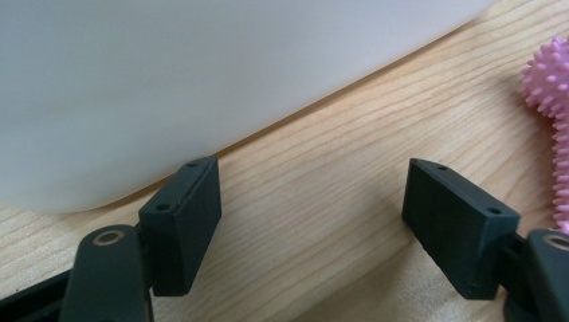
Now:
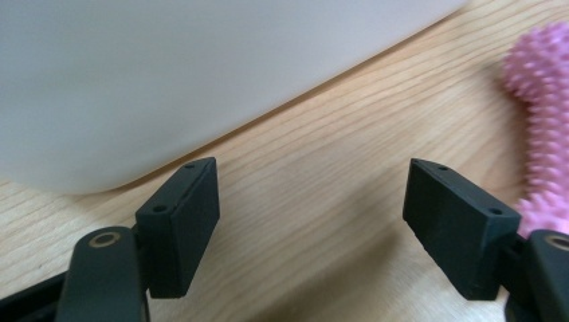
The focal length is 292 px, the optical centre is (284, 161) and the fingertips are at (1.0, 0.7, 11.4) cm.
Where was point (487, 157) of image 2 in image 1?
[506, 178]
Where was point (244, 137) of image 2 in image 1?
[242, 153]
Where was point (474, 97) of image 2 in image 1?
[490, 112]
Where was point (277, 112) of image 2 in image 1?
[277, 126]
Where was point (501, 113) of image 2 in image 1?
[520, 130]
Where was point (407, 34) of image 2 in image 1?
[416, 46]
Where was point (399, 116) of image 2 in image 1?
[408, 132]
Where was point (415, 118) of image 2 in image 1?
[425, 134]
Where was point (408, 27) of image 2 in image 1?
[418, 38]
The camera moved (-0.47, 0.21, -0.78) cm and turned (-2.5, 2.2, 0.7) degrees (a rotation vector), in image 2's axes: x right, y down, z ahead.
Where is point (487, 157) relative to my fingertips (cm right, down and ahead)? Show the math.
In image 1: (506, 178)
Lens distortion: small
With the camera's turn undone = (506, 178) rotated by (2.5, -2.2, -0.7) degrees = (489, 162)
Shift in y = 162 − 157 = 5 px, too small to triangulate
Depth ≈ 12.5 cm
Right of the camera = (x − centre x) × depth ÷ focal length = (487 − 284) × 12.5 ÷ 292 = 8.7 cm
Down from the camera = (y − centre y) × depth ÷ focal length = (157 − 161) × 12.5 ÷ 292 = -0.2 cm
Offset = (right, down, depth) − fingertips = (8.7, -0.2, 12.5) − (1.0, 0.7, 11.4) = (7.7, -0.9, 1.1) cm
Is that point where the fingertips would close? no
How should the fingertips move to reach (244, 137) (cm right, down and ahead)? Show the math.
In image 1: (242, 153)
Lens distortion: small
With the camera's turn undone = (242, 153) rotated by (2.5, -2.2, -0.7) degrees = (230, 141)
Shift in x = 230 − 244 = -14 px
Pixels from centre = 230 − 284 = -54 px
Depth = (focal length × move right − pixels from centre × move ahead) ÷ shift = (292 × (-0.47) − (-54) × (-0.78)) ÷ (-14) = (-137.24 − 42.12) ÷ (-14) = -179.36 ÷ (-14) = 12.8 cm
Right of the camera = (x − centre x) × depth ÷ focal length = (244 − 284) × 12.8 ÷ 292 = -1.8 cm
Down from the camera = (y − centre y) × depth ÷ focal length = (137 − 161) × 12.8 ÷ 292 = -1.1 cm
Offset = (right, down, depth) − fingertips = (-1.8, -1.1, 12.8) − (1.0, 0.7, 11.4) = (-2.8, -1.8, 1.4) cm
Is that point where the fingertips would close? no
